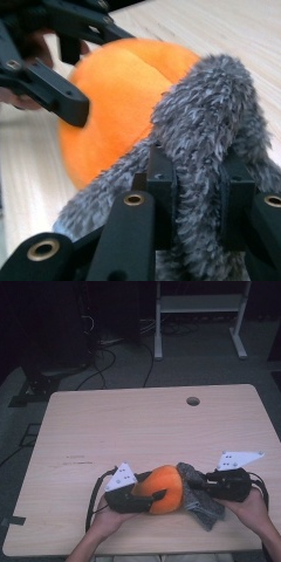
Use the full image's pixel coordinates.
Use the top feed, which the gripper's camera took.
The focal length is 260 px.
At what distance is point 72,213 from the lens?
0.294ft

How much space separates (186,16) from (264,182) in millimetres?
438

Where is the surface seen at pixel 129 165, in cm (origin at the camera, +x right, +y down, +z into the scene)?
(-0.4, 0.9, 9.3)

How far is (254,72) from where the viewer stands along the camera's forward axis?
0.312 metres

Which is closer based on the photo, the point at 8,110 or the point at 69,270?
the point at 69,270

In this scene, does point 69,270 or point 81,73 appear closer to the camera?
point 69,270

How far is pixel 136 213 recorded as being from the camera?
6.3cm

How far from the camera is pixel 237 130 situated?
0.276ft

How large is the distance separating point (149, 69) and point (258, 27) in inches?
13.50

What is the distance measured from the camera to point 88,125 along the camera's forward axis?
6.05 inches

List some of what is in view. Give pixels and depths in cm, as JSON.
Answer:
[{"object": "grey fur", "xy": [208, 105], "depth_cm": 8.0}]

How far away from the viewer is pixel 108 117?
148mm

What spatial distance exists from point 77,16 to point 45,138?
6.13 inches

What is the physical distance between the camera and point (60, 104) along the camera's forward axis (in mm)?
144

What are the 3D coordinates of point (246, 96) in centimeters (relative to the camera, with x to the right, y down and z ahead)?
(3.6, -1.5, 8.4)

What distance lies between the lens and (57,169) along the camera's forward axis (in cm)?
26.6

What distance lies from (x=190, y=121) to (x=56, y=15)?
0.524ft

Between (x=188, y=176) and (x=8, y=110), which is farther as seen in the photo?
(x=8, y=110)
